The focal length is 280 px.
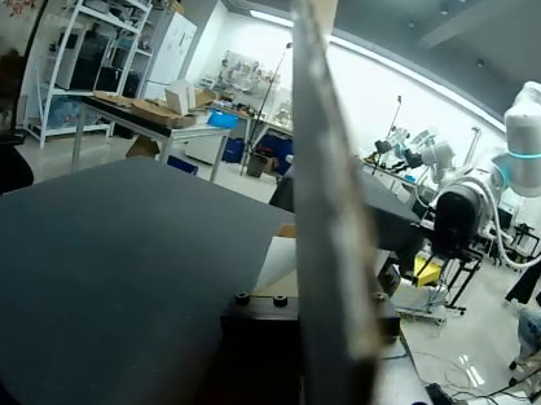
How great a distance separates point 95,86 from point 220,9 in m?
2.742

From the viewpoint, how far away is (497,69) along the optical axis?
122.82 inches

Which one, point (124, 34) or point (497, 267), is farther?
point (497, 267)

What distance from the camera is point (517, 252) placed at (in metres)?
3.326

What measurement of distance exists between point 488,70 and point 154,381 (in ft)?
18.851

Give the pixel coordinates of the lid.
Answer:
(329, 218)

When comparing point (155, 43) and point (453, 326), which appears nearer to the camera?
point (453, 326)

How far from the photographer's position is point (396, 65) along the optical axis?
4.048 metres

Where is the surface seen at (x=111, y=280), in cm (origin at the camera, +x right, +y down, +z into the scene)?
(-20.5, 10.3, 29.8)

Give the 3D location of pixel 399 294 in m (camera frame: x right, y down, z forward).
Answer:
(0.794, 0.607, 1.531)

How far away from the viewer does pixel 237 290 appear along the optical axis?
384 millimetres

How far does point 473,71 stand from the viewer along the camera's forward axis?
3.625 m

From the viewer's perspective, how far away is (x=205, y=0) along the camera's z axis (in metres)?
3.606

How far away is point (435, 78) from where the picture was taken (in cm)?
385.3

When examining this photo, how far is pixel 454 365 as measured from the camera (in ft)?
3.944

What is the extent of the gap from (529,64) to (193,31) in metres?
5.423

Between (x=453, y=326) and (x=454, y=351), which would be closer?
(x=454, y=351)

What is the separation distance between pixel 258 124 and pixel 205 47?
174.1 cm
